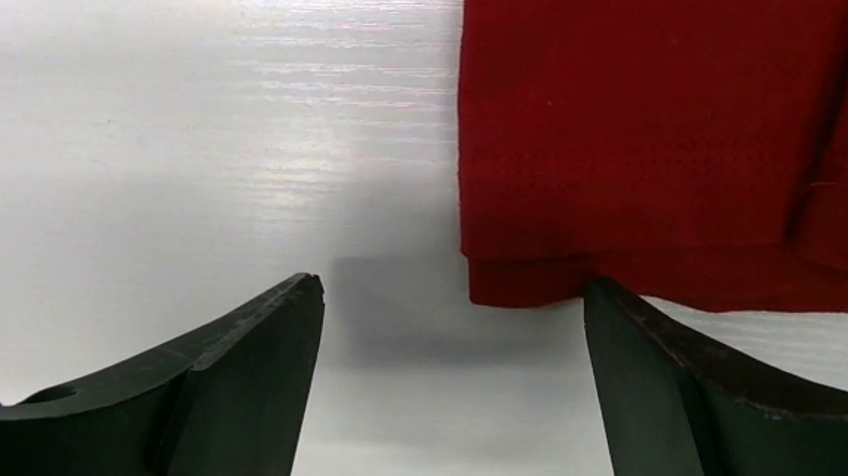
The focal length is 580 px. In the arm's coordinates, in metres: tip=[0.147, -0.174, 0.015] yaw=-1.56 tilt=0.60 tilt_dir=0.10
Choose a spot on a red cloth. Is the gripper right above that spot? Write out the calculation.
Red cloth: pixel (667, 11)
Going straight down, the gripper lands at: (455, 277)
Error right in the picture: about 0.049 m
Error up in the picture: about 0.067 m
Picture right, in the arm's axes = (cos(yaw), sin(yaw)) = (cos(-1.56), sin(-1.56)) = (0.011, -1.000)
Picture up, in the arm's axes = (-sin(yaw), cos(yaw)) = (1.000, 0.011)
Move = error right * picture right + error up * picture up = 0.049 * (0.011, -1.000) + 0.067 * (1.000, 0.011) = (0.068, -0.048) m
Goal = tip + move = (0.147, -0.174) + (0.068, -0.048) = (0.215, -0.222) m
Distance to move = sqrt(0.068^2 + (-0.048)^2) = 0.083 m
Lined up (within 0.02 m)? 0.083 >= 0.02, so no
